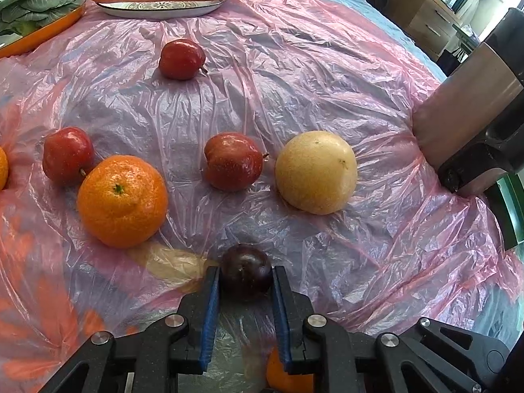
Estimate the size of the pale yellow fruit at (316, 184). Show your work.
Physical size: about 4.8 cm
Opposite edges: (316, 131), (316, 214)
Apparent size = 214 - 131 = 83 px
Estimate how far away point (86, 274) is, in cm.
9.8
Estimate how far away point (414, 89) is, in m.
0.251
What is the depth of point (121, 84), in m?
0.145
